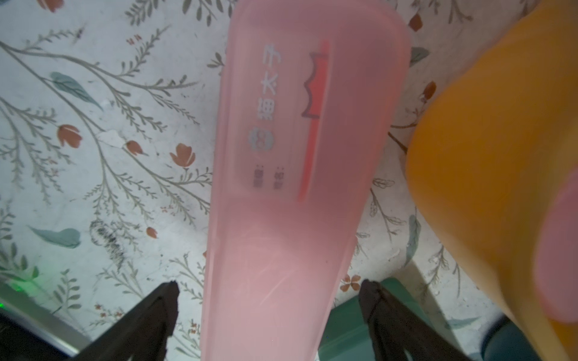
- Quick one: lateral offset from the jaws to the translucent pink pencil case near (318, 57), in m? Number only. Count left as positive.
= -0.017
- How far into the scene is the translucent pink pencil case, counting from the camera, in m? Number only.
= 0.080
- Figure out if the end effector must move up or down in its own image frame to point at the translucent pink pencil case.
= up
